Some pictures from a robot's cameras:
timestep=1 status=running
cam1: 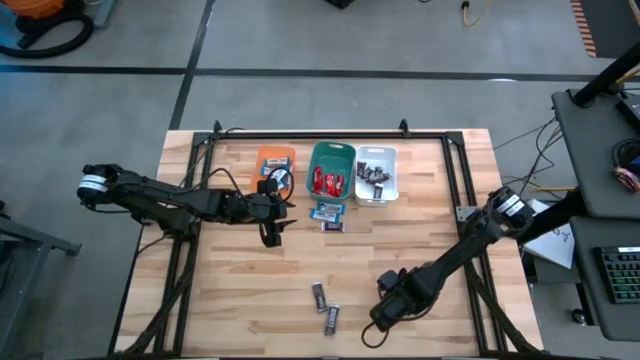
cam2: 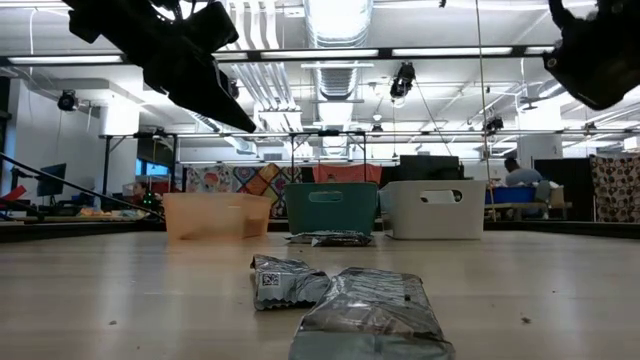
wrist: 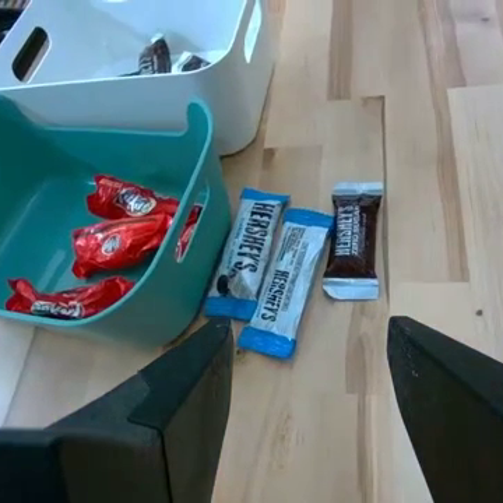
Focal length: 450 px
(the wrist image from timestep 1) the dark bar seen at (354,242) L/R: right
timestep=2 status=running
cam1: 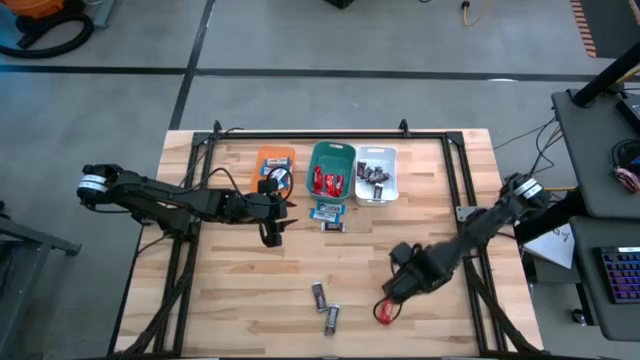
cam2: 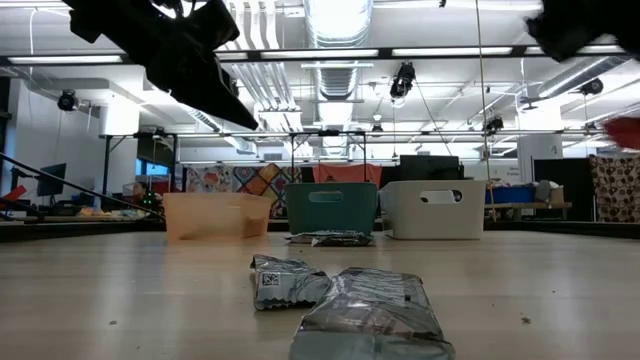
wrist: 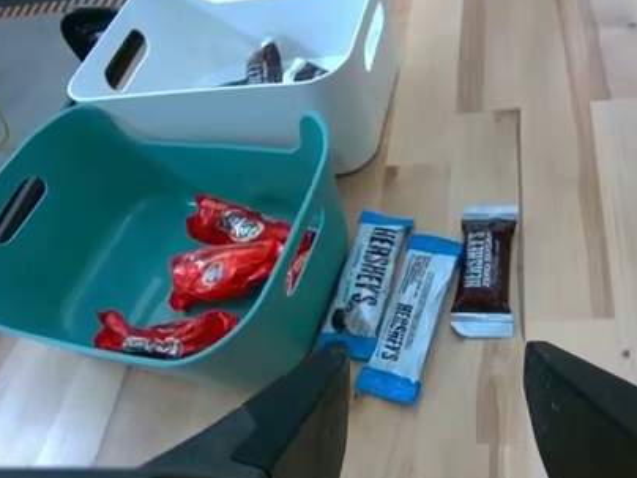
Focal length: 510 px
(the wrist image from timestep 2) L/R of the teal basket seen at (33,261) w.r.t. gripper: left
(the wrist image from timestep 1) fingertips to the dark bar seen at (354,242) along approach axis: 156 mm
